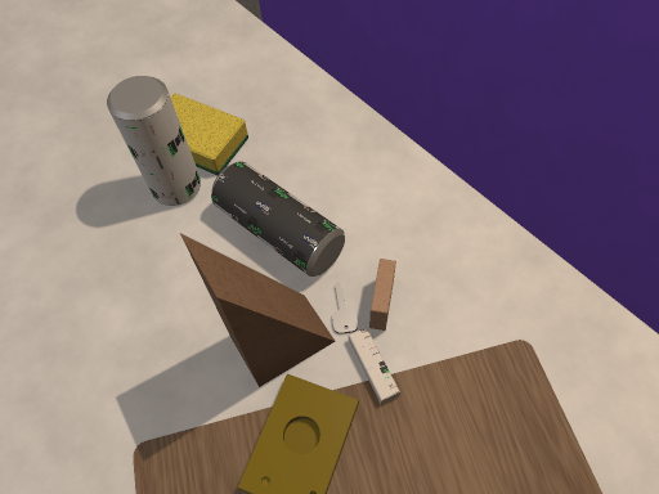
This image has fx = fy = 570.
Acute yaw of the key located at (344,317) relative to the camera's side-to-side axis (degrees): 82
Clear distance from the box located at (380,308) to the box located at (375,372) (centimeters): 0.5
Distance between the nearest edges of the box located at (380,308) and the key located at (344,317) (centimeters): 1.0
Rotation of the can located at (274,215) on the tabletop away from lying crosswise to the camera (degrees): 40
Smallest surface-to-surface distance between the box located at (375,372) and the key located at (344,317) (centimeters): 0.5
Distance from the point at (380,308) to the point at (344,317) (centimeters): 4.8
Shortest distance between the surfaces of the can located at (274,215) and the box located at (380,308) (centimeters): 4.2
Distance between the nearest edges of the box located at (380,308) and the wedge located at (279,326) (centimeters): 3.3
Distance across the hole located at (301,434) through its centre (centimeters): 3.0
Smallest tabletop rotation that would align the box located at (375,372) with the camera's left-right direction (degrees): 66
